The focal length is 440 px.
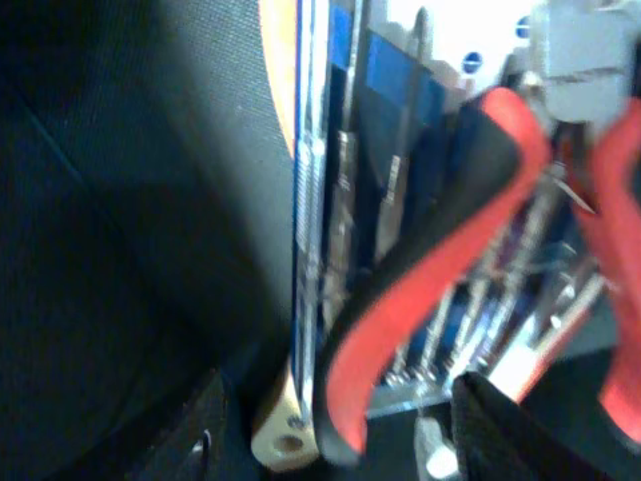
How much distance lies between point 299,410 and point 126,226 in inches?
2.88

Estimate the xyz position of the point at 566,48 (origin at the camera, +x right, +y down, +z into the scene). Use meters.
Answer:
(0.038, -0.030, 0.065)

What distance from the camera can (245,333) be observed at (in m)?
0.145

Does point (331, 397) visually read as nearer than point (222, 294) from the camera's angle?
Yes

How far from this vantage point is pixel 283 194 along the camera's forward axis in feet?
0.392

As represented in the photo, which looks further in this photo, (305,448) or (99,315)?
(305,448)

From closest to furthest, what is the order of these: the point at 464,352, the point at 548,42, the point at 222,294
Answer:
the point at 548,42
the point at 464,352
the point at 222,294

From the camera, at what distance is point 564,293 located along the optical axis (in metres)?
0.098

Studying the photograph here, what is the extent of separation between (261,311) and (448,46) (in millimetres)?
97

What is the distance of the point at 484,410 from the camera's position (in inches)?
2.90

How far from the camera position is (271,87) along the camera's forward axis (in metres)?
0.101

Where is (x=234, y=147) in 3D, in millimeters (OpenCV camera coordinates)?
(-22, -24, 113)

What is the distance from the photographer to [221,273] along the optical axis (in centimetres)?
13.3

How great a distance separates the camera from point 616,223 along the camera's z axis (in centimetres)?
6.9

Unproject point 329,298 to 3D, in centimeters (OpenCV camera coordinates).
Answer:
(0.2, 1.3, 9.7)

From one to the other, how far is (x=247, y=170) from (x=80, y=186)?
4.3 centimetres

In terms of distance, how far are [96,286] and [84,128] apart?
3.9 centimetres

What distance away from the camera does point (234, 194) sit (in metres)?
0.120

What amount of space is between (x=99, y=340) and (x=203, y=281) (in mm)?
36

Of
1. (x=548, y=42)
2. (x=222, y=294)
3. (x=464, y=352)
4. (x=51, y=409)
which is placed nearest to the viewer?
(x=548, y=42)

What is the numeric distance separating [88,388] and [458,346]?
0.088m

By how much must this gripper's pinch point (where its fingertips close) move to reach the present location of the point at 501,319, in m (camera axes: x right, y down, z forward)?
(0.041, -0.014, 0.010)

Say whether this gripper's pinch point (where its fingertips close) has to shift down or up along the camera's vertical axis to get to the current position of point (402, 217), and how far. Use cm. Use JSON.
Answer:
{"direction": "up", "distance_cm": 3.9}

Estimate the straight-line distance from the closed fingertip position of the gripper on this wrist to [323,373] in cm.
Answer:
1.6

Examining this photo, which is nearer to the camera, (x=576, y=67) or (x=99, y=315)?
(x=576, y=67)

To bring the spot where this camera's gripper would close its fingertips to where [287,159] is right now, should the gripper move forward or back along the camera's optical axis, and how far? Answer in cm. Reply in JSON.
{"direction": "forward", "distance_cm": 1.9}

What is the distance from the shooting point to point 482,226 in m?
0.069
